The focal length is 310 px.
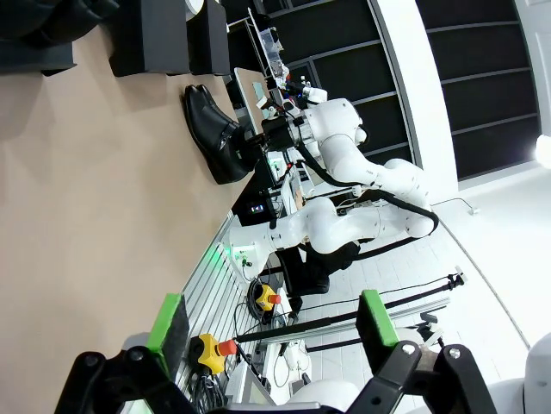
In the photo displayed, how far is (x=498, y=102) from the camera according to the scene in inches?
126.39

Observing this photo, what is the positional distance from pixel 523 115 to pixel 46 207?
15.876 ft

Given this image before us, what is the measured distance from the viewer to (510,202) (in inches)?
113.63

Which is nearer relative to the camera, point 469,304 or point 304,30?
point 469,304

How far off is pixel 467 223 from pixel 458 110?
1526 millimetres

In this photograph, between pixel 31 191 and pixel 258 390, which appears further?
pixel 258 390

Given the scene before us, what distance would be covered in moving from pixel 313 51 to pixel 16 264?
4290 millimetres

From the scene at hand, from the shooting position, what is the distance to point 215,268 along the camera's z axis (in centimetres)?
96.1

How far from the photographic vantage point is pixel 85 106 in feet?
1.221

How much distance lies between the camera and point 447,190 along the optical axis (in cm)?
373.0

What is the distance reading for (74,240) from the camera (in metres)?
0.310

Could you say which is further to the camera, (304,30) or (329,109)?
(304,30)

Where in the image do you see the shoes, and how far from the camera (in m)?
(211, 129), 0.723 m

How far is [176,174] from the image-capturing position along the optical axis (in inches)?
23.50

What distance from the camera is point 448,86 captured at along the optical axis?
333.8cm

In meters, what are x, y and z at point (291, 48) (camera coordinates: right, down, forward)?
(0.226, -2.226, 3.877)

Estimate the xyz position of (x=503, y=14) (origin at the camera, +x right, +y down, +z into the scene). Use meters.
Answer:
(3.026, -2.613, 2.700)

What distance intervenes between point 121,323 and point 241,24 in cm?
452.1
